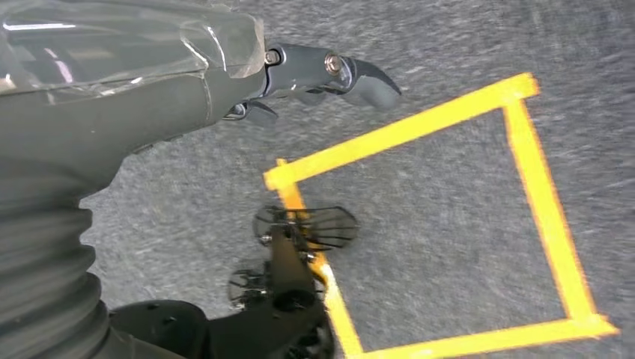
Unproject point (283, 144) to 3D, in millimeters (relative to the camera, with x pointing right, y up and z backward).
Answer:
(-23, 21, -211)

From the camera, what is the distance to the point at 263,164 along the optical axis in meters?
0.215

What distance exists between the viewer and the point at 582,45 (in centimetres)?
18.1

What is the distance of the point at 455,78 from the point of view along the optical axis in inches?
7.50

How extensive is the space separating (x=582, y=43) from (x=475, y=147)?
0.081 meters

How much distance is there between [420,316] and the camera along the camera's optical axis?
218mm

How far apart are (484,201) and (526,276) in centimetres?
5.9

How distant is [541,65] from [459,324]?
17.1 centimetres

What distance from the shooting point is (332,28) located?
193 millimetres

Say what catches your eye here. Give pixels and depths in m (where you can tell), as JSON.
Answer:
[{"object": "grey carpet", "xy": [448, 218], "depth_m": 0.205}, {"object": "yellow taped square", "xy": [523, 149]}]

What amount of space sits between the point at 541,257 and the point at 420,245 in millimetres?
76

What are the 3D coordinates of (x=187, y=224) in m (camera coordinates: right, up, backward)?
(-0.092, -0.034, -0.226)

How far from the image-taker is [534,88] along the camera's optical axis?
0.187 meters

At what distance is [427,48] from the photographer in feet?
0.621

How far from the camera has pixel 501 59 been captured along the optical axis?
186 mm
